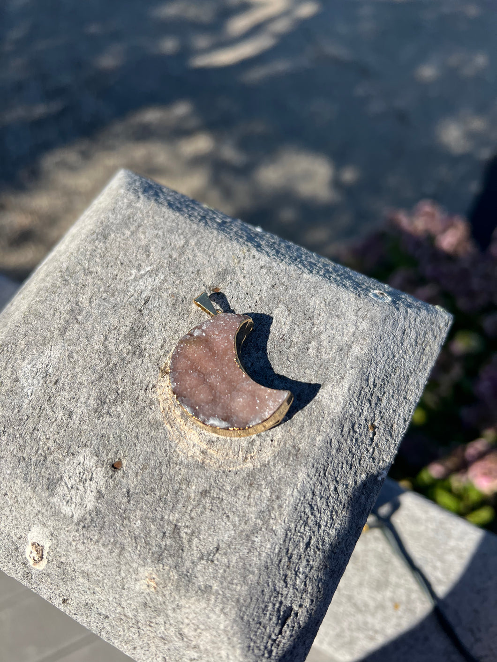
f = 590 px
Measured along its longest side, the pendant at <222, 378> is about 4.2 centimeters.
